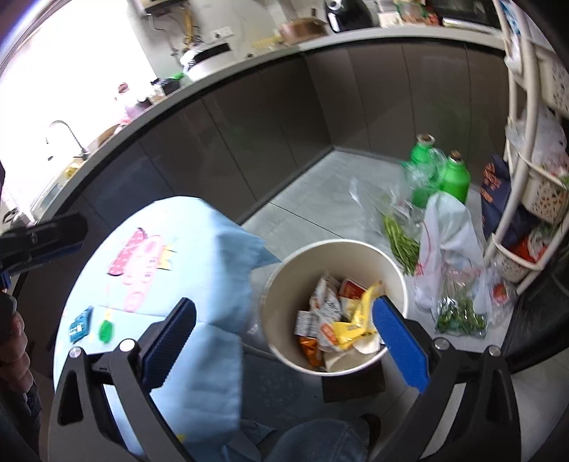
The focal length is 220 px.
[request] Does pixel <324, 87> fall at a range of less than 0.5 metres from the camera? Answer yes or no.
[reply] no
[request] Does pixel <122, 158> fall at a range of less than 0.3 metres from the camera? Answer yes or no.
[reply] no
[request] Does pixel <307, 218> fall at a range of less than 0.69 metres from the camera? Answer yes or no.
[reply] no
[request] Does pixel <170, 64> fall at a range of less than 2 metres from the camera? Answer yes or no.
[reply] yes
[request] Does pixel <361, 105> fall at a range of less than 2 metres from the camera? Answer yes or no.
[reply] yes
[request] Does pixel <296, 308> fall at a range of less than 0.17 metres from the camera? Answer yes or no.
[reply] no
